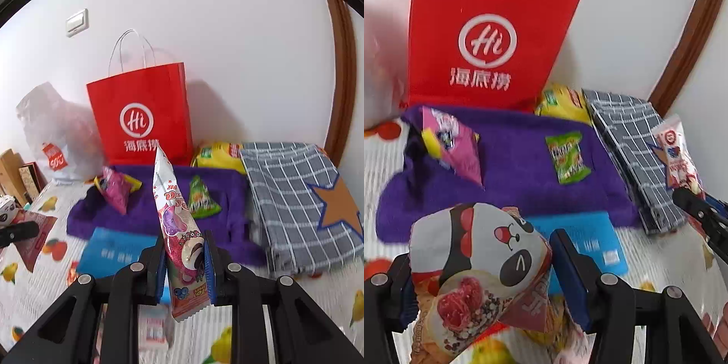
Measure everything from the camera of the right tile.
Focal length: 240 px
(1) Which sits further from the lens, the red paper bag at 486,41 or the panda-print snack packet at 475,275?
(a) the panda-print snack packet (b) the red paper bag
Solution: b
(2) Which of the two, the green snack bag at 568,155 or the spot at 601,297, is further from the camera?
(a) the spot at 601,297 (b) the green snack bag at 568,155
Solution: b
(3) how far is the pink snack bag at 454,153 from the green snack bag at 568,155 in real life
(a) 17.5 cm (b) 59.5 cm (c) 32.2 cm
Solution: a
